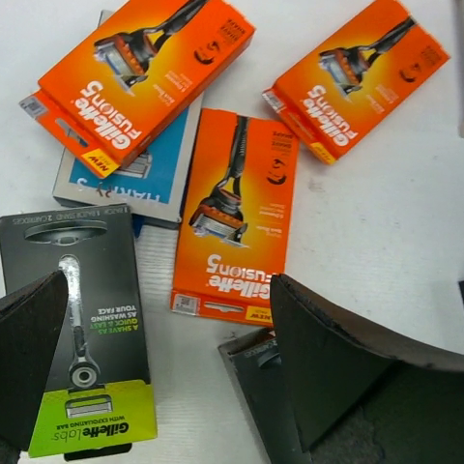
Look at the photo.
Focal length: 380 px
- From fingertips to the orange razor pack at (117,91), what's the distance?
- approximately 22.8 centimeters
- From fingertips to the black-and-lime pack at (98,405), what's the distance?
- approximately 18.2 centimeters
